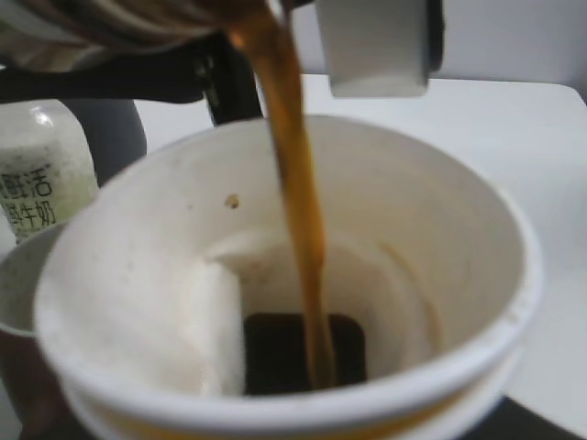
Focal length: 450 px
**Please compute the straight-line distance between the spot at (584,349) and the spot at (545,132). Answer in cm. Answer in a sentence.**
Going straight from the spot at (584,349) to the spot at (545,132) covers 27.7cm.

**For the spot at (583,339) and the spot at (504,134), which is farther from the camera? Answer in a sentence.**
Depth comparison of the spot at (583,339) and the spot at (504,134): the farther is the spot at (504,134).

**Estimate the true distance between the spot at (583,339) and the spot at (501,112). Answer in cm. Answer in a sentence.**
The distance separating the spot at (583,339) and the spot at (501,112) is roughly 30.8cm.

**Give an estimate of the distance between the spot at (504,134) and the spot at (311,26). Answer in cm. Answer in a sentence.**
The estimated distance from the spot at (311,26) to the spot at (504,134) is 30.2cm.

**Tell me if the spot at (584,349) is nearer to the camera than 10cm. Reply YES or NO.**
NO

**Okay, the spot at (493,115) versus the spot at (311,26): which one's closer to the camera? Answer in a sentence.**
Weighing the spot at (493,115) against the spot at (311,26) for camera distance, the nearer is the spot at (493,115).

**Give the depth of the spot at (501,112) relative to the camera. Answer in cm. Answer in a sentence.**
Looking through the camera, the spot at (501,112) is about 51.1cm away.

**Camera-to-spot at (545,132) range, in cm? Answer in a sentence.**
From where the picture was taken, the spot at (545,132) is about 47.3cm away.

